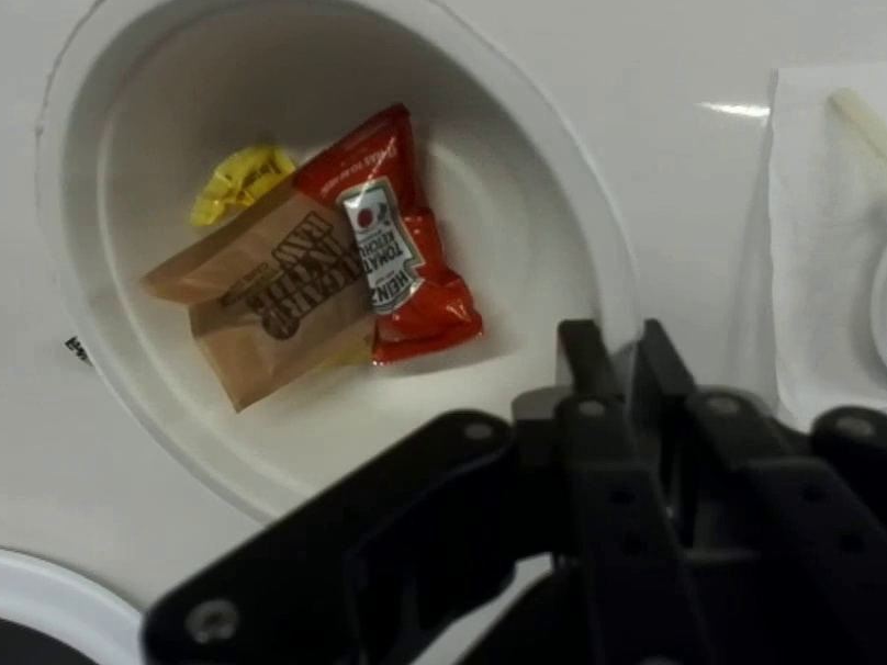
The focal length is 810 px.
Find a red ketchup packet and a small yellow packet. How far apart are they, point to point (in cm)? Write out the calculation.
Red ketchup packet: at (359, 178), depth ≈ 22.8 cm
Small yellow packet: at (257, 167), depth ≈ 23.3 cm
Gap in the image plane ≈ 3.0 cm
Depth gap = 23.3 − 22.8 = 0.5 cm
Total distance = √(gap in the image plane² + depth gap²) = √(3.0² + 0.5²) = 3.0 cm
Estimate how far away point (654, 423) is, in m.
0.144
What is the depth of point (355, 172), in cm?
22.8
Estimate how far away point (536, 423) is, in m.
0.133
